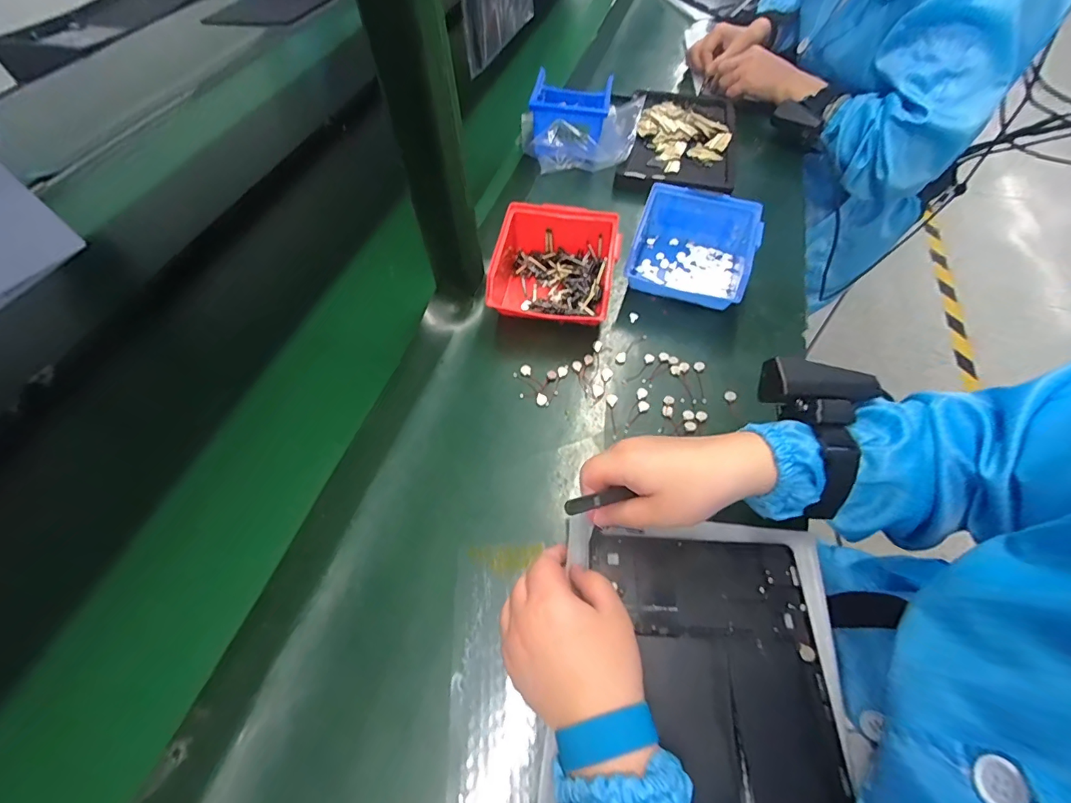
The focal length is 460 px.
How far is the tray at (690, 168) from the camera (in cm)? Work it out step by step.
Opposite edges: (614, 175), (735, 175)
True size ≈ 17.7 cm
Size in pixels = 735 − 614 = 121 px
Distance from the camera = focal length × true size / size in pixels = 460 × 17.7 / 121 = 67.3 cm
